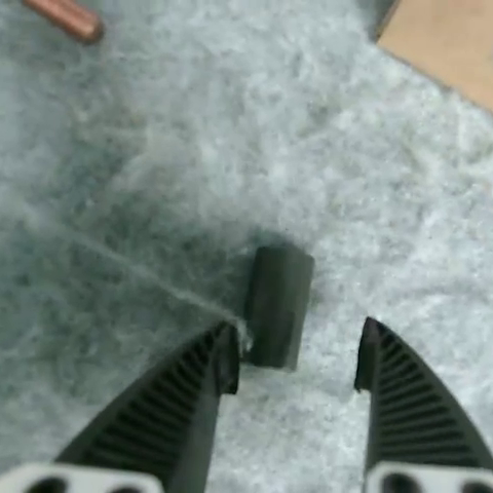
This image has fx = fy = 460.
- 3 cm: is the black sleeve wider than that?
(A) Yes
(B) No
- B
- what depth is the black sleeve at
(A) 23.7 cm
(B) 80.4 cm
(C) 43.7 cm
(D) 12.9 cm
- D
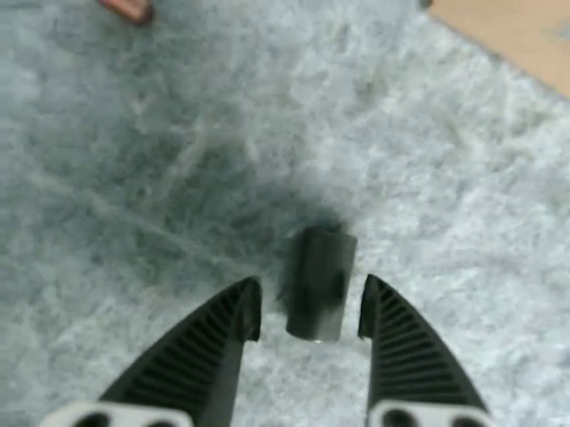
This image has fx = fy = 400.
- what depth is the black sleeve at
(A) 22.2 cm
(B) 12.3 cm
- B
